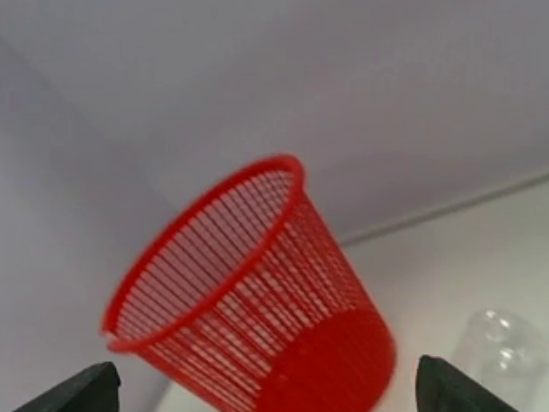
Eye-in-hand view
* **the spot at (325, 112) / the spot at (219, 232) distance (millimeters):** 206
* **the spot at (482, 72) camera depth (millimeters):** 734
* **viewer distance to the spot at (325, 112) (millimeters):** 853
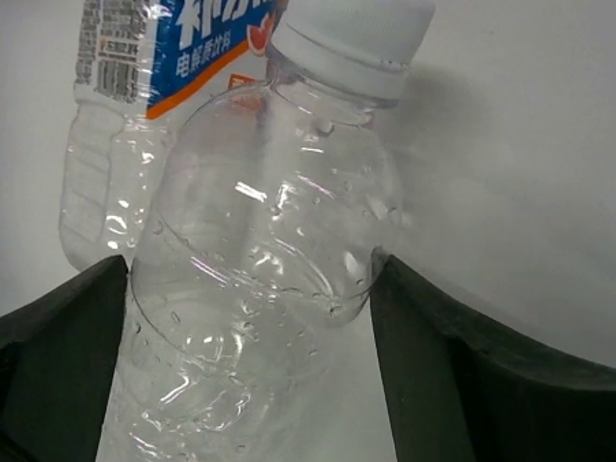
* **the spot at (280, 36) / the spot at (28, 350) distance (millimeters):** 83
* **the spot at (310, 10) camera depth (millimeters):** 115
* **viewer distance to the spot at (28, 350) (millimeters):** 87
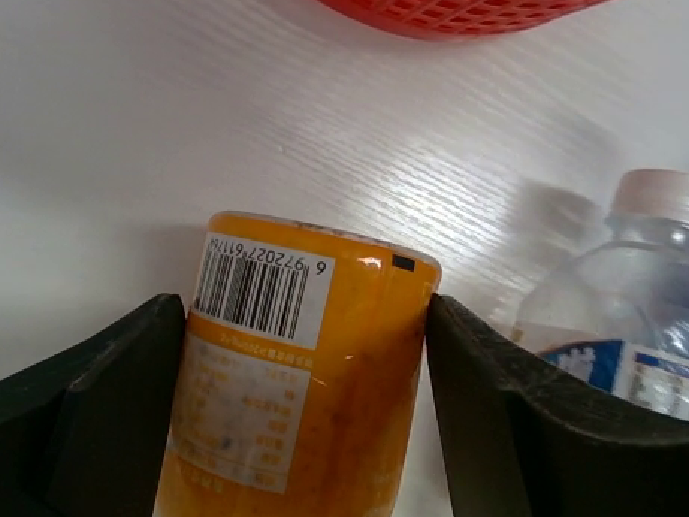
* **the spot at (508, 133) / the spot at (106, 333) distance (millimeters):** 161
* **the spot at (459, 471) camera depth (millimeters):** 117
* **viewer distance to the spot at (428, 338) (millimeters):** 146
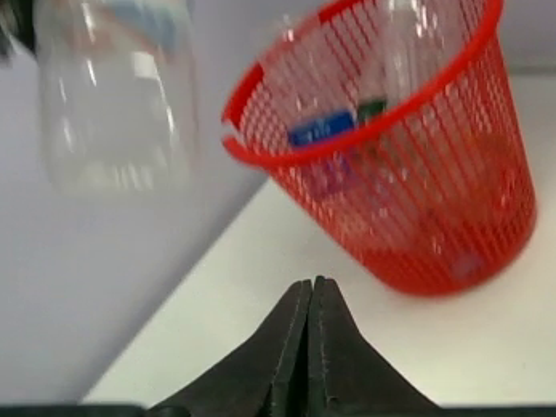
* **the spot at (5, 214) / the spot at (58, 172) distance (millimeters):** 501
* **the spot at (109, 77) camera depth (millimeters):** 263
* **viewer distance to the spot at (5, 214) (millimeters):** 724
